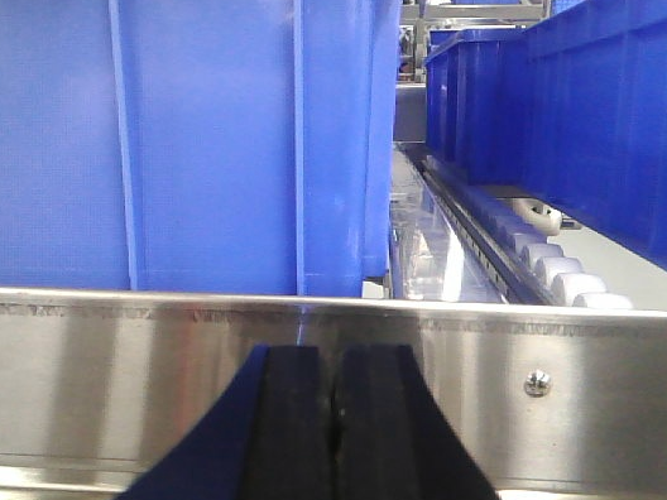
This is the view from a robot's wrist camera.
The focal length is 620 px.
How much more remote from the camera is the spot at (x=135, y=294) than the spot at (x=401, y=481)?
about 162 mm
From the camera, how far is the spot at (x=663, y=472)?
about 232 mm
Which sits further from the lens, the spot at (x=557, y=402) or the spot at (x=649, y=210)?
the spot at (x=649, y=210)
